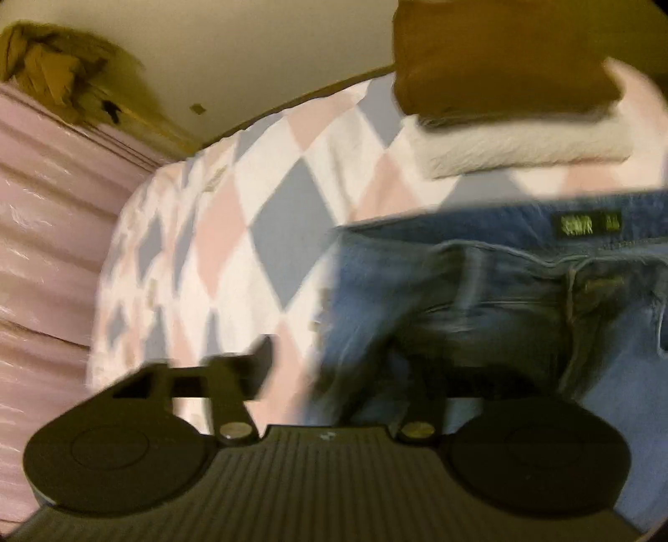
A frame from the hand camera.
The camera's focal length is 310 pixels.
Q: What is the distance between the camera and the brown garment @ (492,54)? (in centimetres) Tell me briefly.
A: Maybe 19.3 cm.
Q: If you measured from the camera, how much farther would the surface at (99,320) be than the diamond-patterned quilt @ (233,217)? (in centimetres) Answer in a sentence.
A: The surface at (99,320) is 39.5 cm farther back.
Q: Could you estimate how far the surface at (239,256) is from the camera? (in centimetres) Answer in a sentence.
A: The depth is 43.5 cm.
Q: Which one is closer to the lens, the surface at (80,342) or the surface at (148,102), in this image? Tell me briefly.
A: The surface at (80,342), by the look of it.
Q: dist the brown garment @ (492,54) to the surface at (146,79)? (in centimetres) Tell me briefly.
A: Around 191.7 cm, point to point.
Q: Tell me which of the surface at (146,79) and the surface at (125,37) is more distant from the lens. Answer in a sentence.
A: I think the surface at (146,79).
